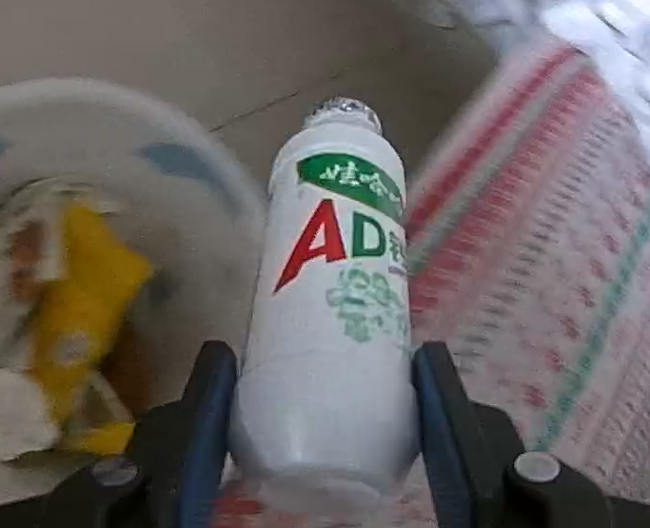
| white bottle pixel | 333,308 |
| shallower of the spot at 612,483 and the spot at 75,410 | The spot at 75,410 |
